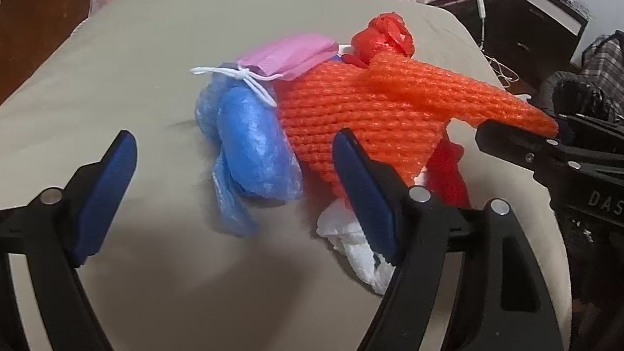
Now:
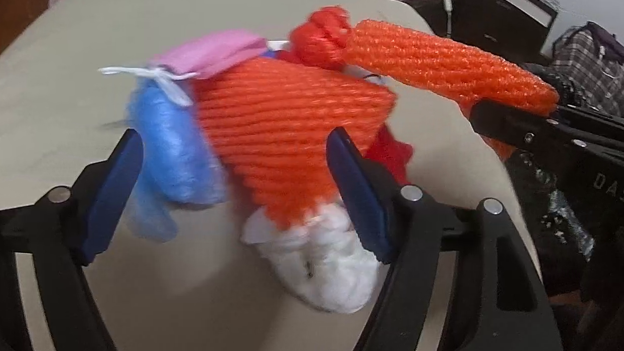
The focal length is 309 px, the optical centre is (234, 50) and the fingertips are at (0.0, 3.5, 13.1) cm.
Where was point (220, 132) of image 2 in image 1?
[296, 131]
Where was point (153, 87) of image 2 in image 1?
[240, 87]
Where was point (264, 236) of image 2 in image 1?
[338, 228]
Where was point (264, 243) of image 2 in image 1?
[338, 235]
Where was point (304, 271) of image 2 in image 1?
[373, 261]
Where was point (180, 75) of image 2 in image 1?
[268, 76]
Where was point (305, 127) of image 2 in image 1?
[384, 128]
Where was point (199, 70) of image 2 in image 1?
[284, 71]
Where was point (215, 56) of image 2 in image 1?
[297, 59]
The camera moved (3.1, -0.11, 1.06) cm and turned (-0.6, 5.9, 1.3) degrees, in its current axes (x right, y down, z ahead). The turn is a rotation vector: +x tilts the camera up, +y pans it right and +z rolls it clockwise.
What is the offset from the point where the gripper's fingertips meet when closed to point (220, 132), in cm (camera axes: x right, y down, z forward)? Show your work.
Same point in image 1: (296, 131)
Lens distortion: too large to triangulate
Estimated depth ~ 18.5 cm
Right of the camera ~ -0.9 cm
Down from the camera ~ 5.1 cm
From the fingertips = (right, down, depth) - fingertips = (-0.9, 5.1, 18.5) - (0.0, 3.5, 13.1) = (-0.9, 1.6, 5.4) cm
Between the fingers? no
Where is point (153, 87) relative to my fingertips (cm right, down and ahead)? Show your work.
Same point in image 1: (240, 87)
Lens distortion: small
With the camera's turn undone = (240, 87) rotated by (0.6, -5.9, -1.3) degrees = (209, 84)
Parallax in x = 209 - 153 = 56 px
Pixels from centre = 209 - 234 = -25 px
Depth = (focal length * move right - pixels from centre * move ahead) / parallax = (309 * 3.1 - (-25) * 1.06) / 56 = (957.9 - (-26.5)) / 56 = 984.4 / 56 = 17.6 cm
Right of the camera = (x - centre x) * depth / focal length = (153 - 234) * 17.6 / 309 = -4.6 cm
Down from the camera = (y - centre y) * depth / focal length = (87 - 50) * 17.6 / 309 = 2.1 cm
From the fingertips = (right, down, depth) - fingertips = (-4.6, 2.1, 17.6) - (0.0, 3.5, 13.1) = (-4.6, -1.4, 4.5) cm
Between the fingers? no
